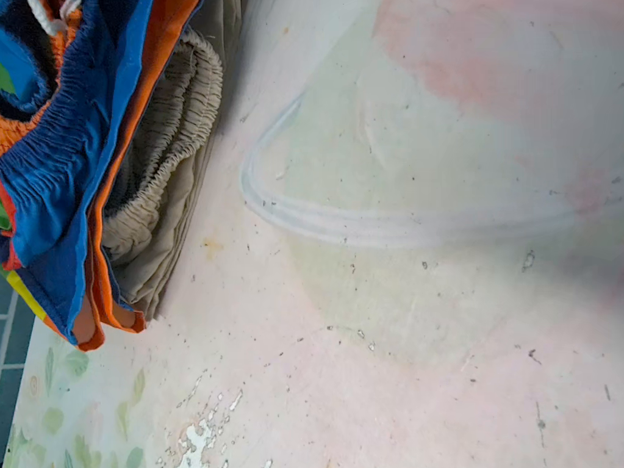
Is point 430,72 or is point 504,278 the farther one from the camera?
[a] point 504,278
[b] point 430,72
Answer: b
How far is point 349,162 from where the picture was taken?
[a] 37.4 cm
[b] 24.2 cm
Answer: b
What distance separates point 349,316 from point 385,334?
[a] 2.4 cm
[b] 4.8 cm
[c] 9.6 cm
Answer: a
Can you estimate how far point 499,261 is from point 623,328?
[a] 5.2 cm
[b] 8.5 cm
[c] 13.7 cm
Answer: a
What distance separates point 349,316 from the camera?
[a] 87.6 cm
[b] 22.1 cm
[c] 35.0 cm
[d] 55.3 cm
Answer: b
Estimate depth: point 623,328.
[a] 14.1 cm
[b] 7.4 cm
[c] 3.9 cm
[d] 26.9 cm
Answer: a
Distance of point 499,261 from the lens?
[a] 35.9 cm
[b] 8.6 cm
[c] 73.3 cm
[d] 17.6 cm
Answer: d
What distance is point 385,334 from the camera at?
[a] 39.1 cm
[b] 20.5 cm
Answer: b
